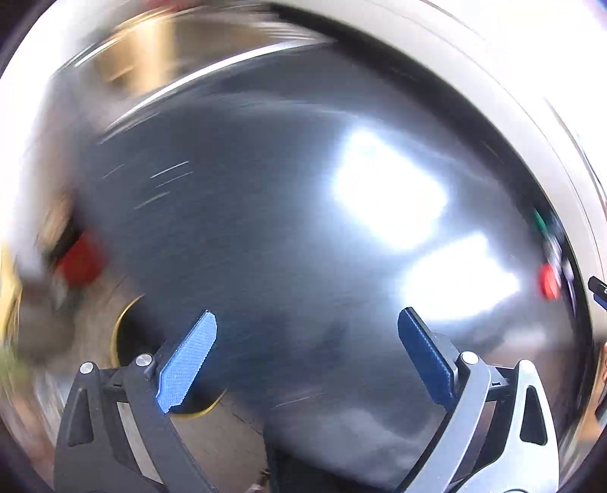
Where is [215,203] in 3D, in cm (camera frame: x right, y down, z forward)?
(-6.7, -3.4, 16.4)

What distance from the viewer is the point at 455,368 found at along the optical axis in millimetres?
61

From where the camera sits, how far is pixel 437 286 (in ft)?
0.57

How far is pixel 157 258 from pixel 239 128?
13.6 cm

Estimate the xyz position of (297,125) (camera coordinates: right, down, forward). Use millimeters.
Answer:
(-8, -117, 202)

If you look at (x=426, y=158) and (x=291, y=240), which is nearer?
(x=291, y=240)

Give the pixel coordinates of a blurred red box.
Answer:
(79, 261)

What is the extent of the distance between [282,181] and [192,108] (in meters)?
0.14

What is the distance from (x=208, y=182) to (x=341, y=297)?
0.13 meters

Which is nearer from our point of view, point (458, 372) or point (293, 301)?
point (458, 372)

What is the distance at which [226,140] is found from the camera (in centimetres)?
18.4

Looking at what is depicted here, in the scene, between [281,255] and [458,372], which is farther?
[281,255]

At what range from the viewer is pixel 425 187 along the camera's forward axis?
0.21 m

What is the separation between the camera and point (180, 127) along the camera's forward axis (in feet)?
0.60

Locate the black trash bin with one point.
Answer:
[121, 333]

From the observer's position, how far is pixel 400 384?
0.14 m

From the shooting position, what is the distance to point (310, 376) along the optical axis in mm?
138

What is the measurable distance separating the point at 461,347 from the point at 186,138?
12.29 inches

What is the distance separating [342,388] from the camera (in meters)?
0.14
